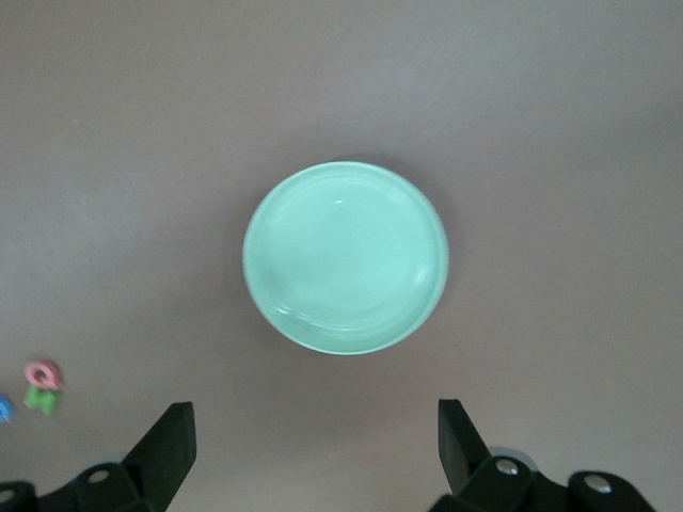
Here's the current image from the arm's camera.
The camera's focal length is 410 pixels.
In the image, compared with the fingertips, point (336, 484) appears lower.
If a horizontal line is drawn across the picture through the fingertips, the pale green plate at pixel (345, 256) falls above it.
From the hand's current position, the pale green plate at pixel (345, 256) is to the right.
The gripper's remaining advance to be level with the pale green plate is 265 mm.
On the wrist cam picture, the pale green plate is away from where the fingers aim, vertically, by 30 mm up.
